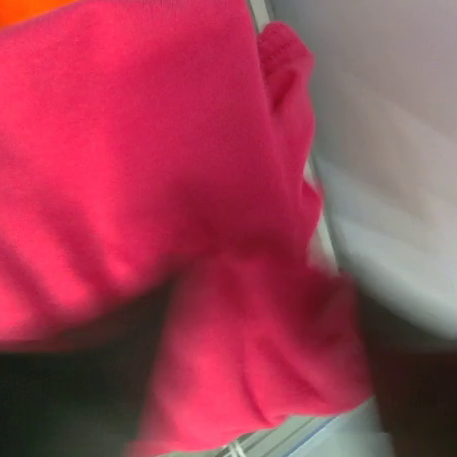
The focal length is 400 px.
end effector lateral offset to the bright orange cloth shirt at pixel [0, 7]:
9.7 cm to the left
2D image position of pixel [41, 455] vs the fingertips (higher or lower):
lower
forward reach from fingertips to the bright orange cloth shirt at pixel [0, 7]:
6.9 cm
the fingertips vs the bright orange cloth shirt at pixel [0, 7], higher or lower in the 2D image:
lower
